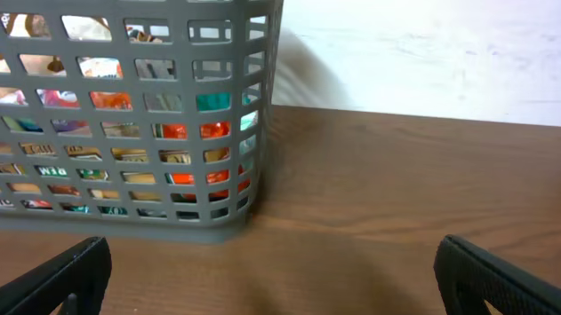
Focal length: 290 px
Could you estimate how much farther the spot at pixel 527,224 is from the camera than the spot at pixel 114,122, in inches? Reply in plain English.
Around 5.5 in, I think.
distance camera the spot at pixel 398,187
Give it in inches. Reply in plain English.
Estimated at 15.3 in.
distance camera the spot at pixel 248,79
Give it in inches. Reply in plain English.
It's 7.8 in away.
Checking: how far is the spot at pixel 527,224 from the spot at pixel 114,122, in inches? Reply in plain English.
About 17.4 in.
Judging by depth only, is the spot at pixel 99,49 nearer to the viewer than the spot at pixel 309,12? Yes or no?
yes
